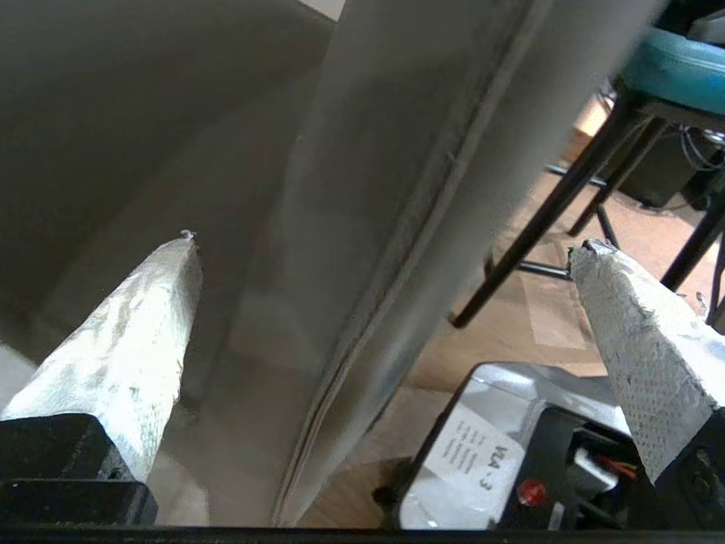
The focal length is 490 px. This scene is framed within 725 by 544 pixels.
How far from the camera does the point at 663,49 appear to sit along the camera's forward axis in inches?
24.51

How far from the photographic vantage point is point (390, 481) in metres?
0.774

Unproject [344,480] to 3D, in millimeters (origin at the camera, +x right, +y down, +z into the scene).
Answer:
(-28, 325, 759)

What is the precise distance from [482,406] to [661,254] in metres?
1.070

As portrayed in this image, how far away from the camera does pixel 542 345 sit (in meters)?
1.071

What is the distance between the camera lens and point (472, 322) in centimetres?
106.8

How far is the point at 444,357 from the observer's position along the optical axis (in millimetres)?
982

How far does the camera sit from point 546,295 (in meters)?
1.192

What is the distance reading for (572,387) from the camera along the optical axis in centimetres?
66.0

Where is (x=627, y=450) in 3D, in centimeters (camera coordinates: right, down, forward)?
(32.3, 21.8, 60.3)

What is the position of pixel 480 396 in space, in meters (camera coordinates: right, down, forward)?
(0.152, 0.160, 0.639)

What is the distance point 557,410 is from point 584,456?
0.060 metres

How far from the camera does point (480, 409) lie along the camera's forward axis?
2.034 ft

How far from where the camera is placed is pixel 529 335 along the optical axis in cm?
108.7
